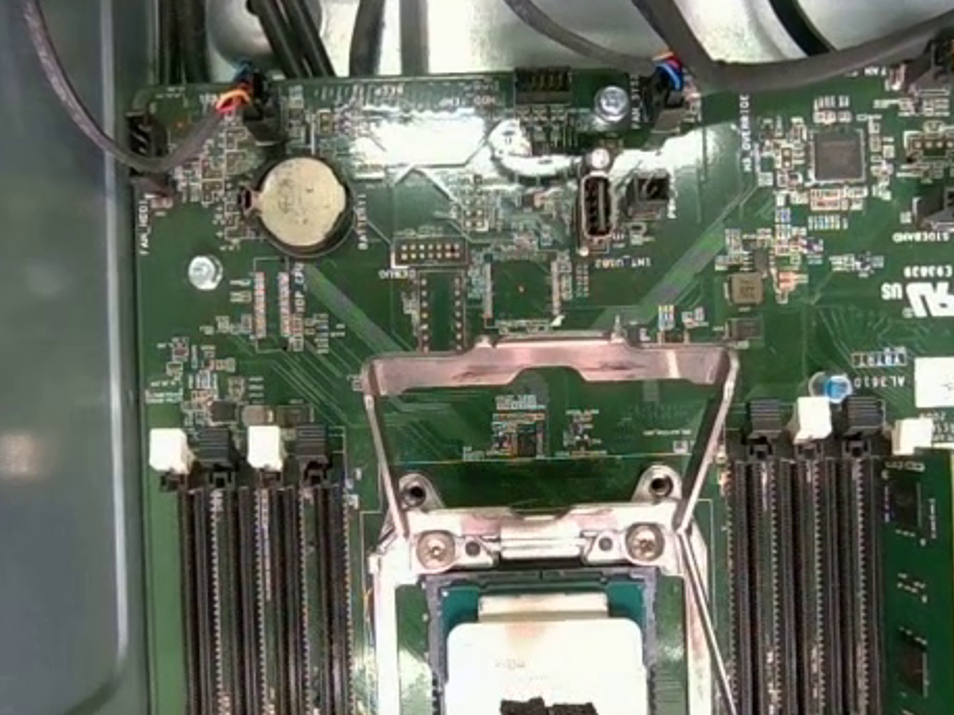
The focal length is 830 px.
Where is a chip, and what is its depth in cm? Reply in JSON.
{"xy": [838, 150], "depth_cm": 18.8}
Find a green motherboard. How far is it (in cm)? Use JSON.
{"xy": [464, 321], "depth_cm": 18.8}
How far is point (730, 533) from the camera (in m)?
0.186
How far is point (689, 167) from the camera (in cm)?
18.9
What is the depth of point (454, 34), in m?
0.203
